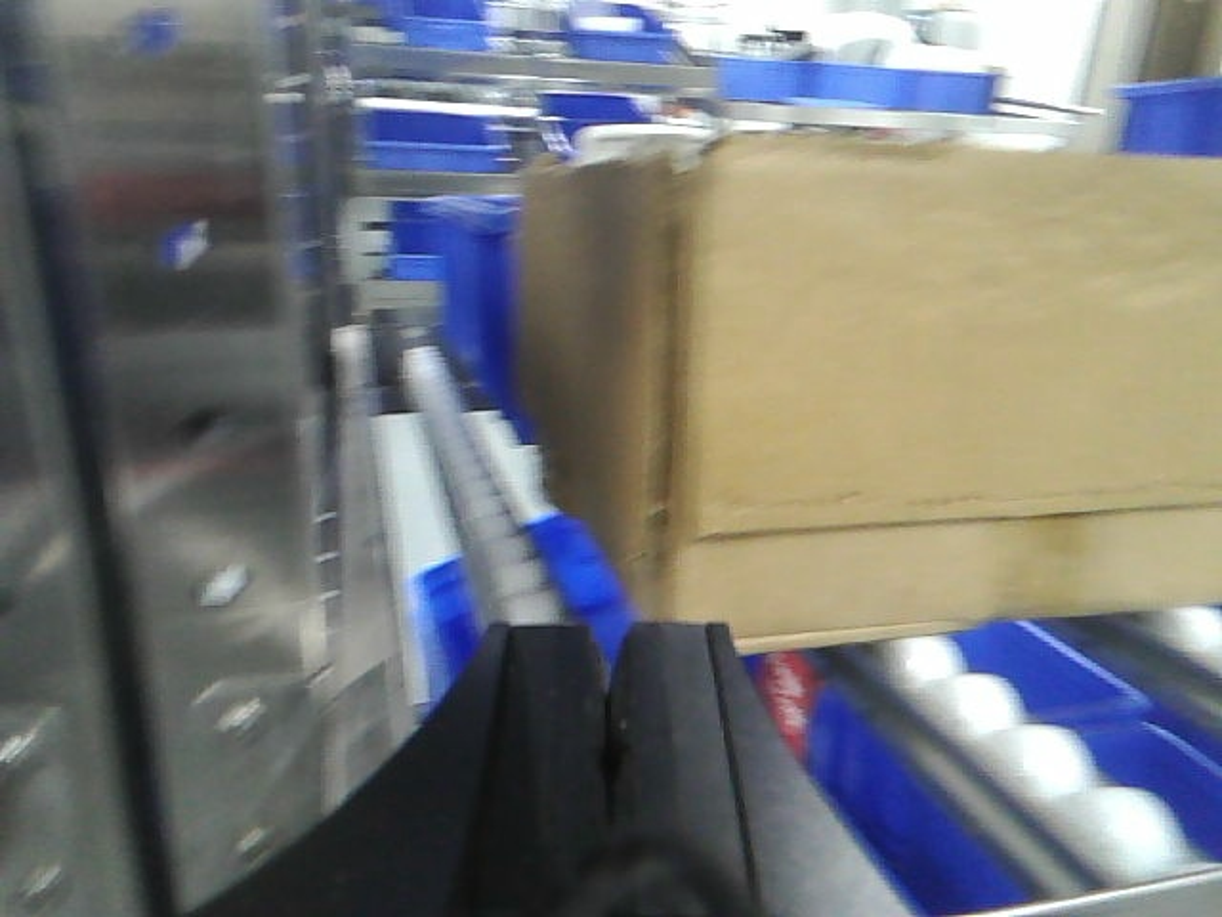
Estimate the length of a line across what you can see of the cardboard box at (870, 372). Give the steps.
Real size ~ 18.2 cm
Edge pixels: (870, 146), (870, 637)
Size in pixels = 637 - 146 = 491 px
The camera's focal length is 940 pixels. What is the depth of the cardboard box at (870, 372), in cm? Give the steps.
Distance = focal length * real size / size in pixels = 940 * 18.2 / 491 = 34.8 cm
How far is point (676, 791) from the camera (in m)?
0.08
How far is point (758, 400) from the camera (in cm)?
32.2
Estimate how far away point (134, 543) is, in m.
0.24
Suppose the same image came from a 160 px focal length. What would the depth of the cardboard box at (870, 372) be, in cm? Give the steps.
Distance = focal length * real size / size in pixels = 160 * 18.2 / 491 = 5.9 cm
